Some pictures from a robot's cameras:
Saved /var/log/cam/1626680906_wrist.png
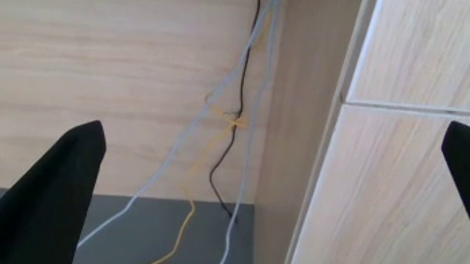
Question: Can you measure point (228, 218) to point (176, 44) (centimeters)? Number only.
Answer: 52.9

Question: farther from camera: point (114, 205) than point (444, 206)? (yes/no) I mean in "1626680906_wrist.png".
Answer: Yes.

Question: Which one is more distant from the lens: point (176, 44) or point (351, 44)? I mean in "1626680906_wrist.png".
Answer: point (176, 44)

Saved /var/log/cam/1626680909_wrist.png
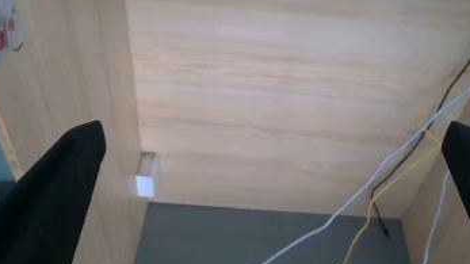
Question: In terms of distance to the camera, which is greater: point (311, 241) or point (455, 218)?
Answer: point (311, 241)

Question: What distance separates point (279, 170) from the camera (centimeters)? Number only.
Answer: 117.5

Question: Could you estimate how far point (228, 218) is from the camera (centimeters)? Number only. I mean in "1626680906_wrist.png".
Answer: 122.9

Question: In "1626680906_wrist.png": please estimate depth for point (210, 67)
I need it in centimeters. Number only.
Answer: 96.5

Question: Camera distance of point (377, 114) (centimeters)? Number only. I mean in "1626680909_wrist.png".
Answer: 103.2

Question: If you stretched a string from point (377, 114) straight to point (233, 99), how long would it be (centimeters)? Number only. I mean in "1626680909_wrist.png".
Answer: 33.8

